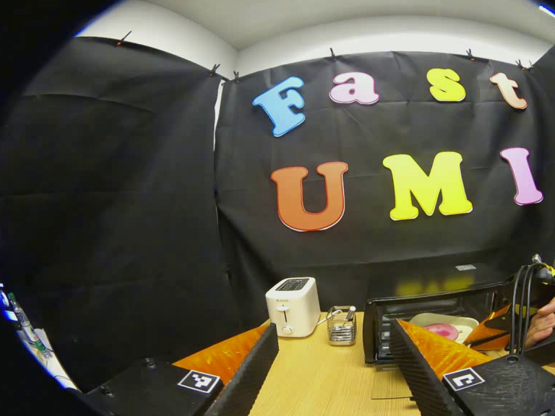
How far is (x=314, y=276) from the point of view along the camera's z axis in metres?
0.823

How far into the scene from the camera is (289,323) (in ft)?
1.787

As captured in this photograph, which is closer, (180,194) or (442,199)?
(442,199)

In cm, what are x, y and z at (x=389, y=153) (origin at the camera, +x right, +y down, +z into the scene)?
(40.8, -24.3, 77.1)

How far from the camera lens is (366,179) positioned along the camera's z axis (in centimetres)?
79.7

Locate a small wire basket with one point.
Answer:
(342, 328)

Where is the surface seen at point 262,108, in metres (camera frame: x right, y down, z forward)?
(-0.093, -0.518, 0.984)

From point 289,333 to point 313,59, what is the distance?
4.269ft

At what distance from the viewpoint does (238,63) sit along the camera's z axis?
3.954 feet

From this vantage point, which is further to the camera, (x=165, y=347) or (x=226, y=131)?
(x=226, y=131)

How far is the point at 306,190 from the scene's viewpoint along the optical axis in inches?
34.61

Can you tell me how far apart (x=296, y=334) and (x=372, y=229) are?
0.480m

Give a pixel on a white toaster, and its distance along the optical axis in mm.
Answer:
(293, 305), 545 mm

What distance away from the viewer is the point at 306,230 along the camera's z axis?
0.860m

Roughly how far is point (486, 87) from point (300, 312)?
132.2cm

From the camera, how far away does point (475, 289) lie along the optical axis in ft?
0.892

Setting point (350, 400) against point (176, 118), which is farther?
point (176, 118)

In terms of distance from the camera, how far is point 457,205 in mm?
640

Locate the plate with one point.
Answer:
[431,318]

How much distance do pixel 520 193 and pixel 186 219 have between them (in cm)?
133.9
